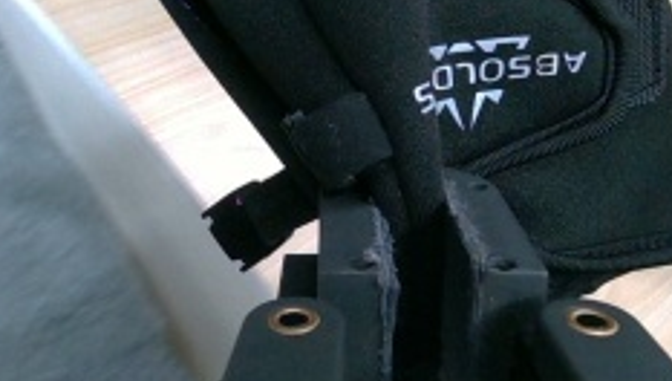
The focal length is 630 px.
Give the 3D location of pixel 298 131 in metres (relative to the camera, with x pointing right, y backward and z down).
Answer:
(-0.006, -0.094, -0.009)

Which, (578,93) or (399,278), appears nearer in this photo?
(399,278)

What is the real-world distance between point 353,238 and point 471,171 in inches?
1.49

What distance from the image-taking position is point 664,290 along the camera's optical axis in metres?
0.34

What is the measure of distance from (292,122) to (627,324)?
0.05 meters

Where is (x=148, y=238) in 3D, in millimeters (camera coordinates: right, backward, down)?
(-53, -179, 14)

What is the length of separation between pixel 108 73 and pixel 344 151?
8.94 inches

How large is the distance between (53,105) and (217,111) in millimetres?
114

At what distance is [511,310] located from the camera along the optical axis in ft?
0.25

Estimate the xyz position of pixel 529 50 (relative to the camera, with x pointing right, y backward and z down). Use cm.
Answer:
(3.7, -11.7, -2.7)

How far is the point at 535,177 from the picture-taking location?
118 millimetres

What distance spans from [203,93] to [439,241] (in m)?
0.23

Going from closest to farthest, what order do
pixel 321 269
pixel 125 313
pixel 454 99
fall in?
pixel 321 269, pixel 454 99, pixel 125 313

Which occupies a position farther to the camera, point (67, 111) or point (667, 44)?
point (67, 111)

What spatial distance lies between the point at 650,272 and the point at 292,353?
325 millimetres

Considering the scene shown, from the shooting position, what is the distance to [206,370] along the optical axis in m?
0.18

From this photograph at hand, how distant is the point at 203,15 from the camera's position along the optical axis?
0.10 m

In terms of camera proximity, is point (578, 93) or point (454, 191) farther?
point (578, 93)

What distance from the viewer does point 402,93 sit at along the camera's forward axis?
0.312 feet

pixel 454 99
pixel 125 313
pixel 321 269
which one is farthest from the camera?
pixel 125 313

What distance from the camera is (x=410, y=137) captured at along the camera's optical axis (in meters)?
0.10

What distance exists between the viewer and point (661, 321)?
32.3 cm

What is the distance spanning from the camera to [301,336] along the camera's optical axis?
0.07 metres
